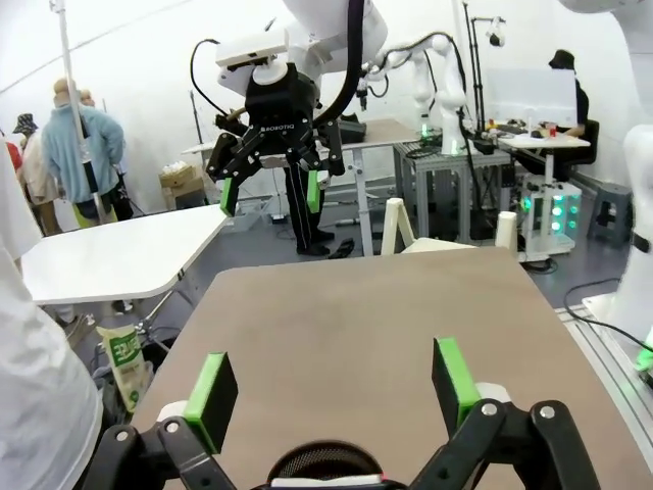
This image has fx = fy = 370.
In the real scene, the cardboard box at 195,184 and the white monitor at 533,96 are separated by one hundred twenty-six inches, point to point.
